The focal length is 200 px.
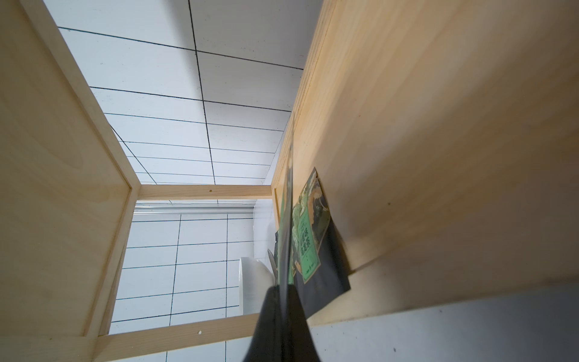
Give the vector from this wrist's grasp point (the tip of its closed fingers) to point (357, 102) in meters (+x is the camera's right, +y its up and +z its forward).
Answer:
(0.039, 0.089, 0.010)

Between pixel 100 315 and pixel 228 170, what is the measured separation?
37.1cm

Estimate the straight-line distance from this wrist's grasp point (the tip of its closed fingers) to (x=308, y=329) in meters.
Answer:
0.029

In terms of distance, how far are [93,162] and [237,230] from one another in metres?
0.635

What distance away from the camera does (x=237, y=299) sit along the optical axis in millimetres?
704

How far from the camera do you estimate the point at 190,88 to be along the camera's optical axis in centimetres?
29.3

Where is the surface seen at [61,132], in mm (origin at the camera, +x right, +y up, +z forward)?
(-169, 35, 155)

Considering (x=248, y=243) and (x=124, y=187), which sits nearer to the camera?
(x=124, y=187)

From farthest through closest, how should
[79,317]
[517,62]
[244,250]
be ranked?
[244,250] > [79,317] > [517,62]

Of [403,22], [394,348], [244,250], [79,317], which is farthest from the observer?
[244,250]

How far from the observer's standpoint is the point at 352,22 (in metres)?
0.112

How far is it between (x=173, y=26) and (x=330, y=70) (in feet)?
0.625

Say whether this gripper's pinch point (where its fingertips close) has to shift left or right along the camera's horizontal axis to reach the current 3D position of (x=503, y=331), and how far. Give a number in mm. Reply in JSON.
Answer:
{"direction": "right", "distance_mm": 70}

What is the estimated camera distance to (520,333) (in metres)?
0.060

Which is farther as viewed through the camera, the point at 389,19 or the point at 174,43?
the point at 174,43

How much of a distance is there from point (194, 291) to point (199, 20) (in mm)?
721

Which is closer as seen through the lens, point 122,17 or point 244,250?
point 122,17

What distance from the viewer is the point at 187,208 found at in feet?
2.492

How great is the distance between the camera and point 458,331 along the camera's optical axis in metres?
0.077

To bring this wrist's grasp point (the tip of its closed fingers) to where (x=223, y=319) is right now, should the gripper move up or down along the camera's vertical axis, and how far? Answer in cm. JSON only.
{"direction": "down", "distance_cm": 9.6}

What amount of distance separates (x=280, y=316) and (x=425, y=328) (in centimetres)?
6.8

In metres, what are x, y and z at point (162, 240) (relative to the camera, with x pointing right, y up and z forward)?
(-0.424, -0.195, 0.720)

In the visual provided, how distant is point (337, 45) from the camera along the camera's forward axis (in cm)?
12.9

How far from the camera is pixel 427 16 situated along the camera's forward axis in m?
0.069

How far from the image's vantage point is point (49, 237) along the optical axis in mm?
143

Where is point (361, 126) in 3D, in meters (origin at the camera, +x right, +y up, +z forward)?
(0.040, 0.026, 0.100)

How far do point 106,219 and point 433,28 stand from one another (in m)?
0.281
